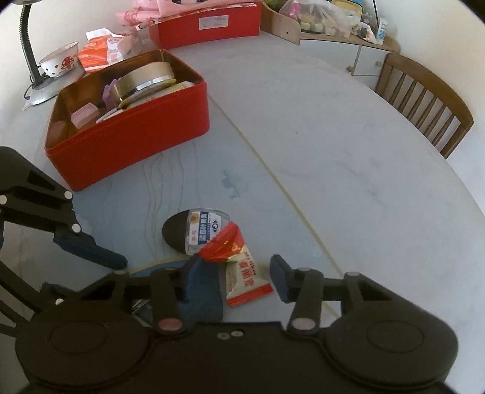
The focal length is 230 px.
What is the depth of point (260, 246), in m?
0.18
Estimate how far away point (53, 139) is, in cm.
18.4
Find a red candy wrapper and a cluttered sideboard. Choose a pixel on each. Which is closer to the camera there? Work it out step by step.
Red candy wrapper: pixel (246, 285), depth ≈ 15.3 cm
Cluttered sideboard: pixel (361, 58), depth ≈ 59.1 cm
Depths: 15.3 < 59.1
Closer: red candy wrapper
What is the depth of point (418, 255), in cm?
16.8
